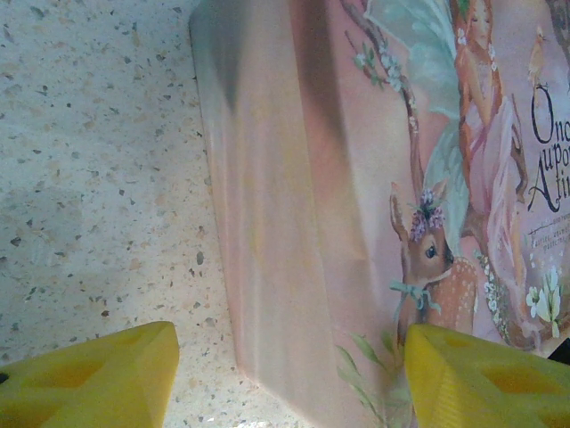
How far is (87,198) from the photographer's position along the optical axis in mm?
125

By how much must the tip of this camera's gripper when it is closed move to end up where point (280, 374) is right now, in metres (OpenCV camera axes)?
(-0.003, 0.021, 0.026)

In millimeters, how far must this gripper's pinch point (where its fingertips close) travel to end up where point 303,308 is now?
11

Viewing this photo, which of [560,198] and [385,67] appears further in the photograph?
[560,198]

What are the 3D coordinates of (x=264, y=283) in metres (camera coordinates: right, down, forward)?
(-0.007, 0.023, 0.117)

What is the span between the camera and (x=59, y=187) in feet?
0.393

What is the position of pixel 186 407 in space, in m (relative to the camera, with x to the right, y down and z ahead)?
(-0.041, 0.081, 0.144)

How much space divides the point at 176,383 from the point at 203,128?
0.352 feet

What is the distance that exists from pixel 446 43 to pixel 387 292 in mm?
78

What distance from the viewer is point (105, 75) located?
12.9 centimetres

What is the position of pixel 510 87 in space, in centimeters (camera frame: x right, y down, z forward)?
(8.9, -4.9, 13.5)

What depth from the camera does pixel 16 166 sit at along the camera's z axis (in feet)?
0.371

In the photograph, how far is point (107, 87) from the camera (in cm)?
12.9

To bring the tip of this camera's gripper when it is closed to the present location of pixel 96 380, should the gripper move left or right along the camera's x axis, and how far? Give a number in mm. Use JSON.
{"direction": "left", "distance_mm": 35}

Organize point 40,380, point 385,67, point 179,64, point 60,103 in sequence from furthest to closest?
point 179,64 → point 60,103 → point 385,67 → point 40,380

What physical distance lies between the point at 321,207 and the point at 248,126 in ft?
0.134

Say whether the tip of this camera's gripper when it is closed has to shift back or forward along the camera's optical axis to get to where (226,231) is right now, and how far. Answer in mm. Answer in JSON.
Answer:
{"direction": "forward", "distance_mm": 49}

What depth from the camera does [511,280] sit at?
130 millimetres

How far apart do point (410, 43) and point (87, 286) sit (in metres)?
0.132

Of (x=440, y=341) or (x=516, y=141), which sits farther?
(x=516, y=141)

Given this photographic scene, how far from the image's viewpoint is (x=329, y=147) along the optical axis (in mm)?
86

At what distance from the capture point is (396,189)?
3.52 inches

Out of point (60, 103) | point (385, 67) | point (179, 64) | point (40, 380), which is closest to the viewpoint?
point (40, 380)

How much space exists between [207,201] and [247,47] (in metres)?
0.068

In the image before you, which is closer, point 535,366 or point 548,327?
point 535,366

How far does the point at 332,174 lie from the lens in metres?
0.086
